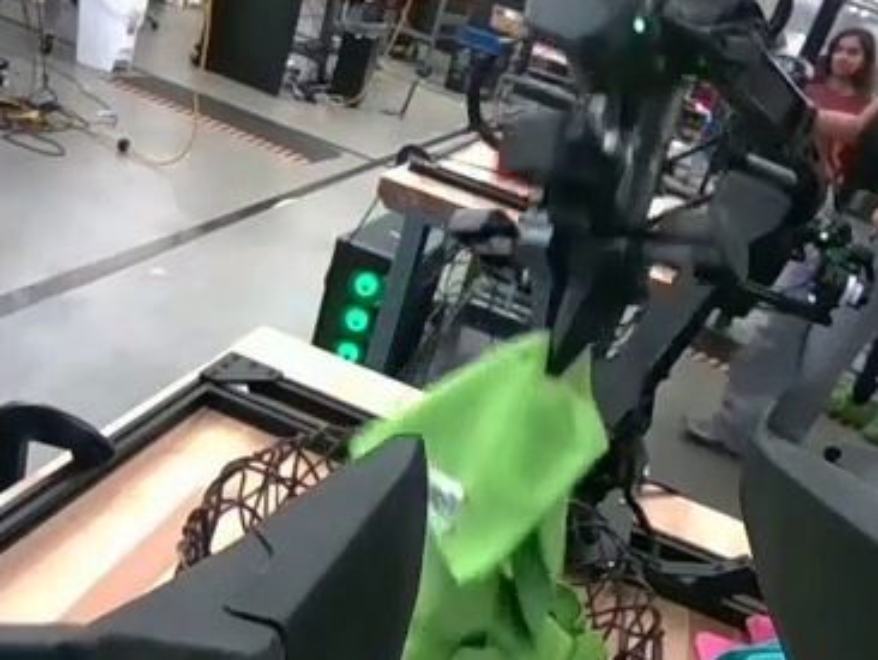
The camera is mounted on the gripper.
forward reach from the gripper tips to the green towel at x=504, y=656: 25.8cm
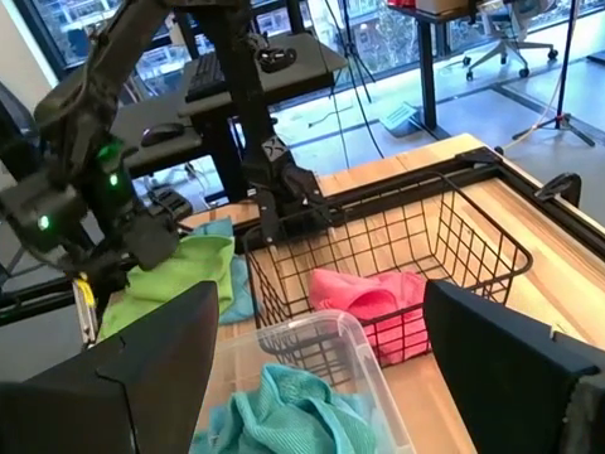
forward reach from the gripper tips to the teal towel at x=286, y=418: 14.8cm
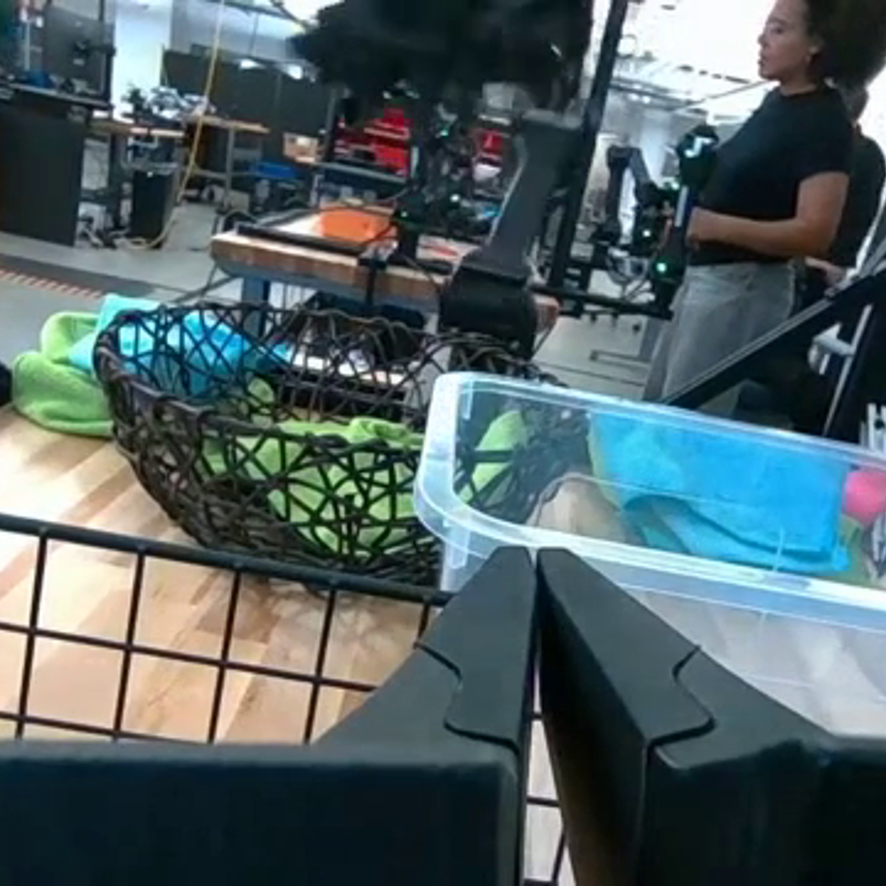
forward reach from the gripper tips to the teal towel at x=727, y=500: 29.6cm
